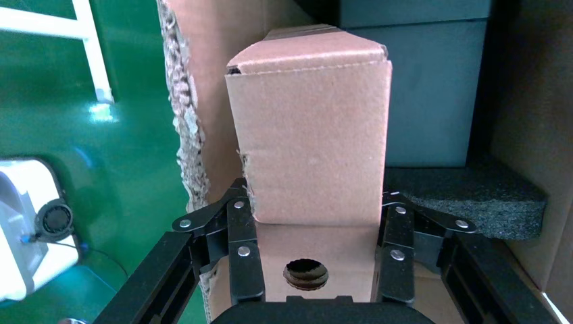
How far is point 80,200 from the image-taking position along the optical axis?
0.515 m

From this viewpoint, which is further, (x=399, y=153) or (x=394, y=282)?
(x=399, y=153)

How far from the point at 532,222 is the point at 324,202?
274mm

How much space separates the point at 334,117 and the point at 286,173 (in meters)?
0.030

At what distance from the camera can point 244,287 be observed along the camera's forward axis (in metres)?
0.086

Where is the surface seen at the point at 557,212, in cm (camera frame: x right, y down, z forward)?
(24.9, 4.4, 26.9)

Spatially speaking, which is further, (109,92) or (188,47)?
(109,92)

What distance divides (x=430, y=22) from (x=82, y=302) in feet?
2.673

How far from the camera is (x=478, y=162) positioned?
1.220 ft

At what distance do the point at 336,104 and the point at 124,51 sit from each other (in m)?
0.380

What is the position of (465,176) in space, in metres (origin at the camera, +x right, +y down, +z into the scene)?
(0.207, 0.013, 0.339)

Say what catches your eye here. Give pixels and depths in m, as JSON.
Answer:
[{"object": "large box", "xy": [185, 128], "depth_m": 0.193}, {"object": "small box", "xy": [311, 136], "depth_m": 0.110}]

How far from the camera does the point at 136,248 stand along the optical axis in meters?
0.523

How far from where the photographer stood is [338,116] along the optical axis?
0.106 m

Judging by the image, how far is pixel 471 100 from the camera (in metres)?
0.339

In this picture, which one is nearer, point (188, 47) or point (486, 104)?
point (188, 47)

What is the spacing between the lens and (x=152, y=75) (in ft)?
1.256

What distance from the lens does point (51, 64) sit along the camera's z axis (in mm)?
415
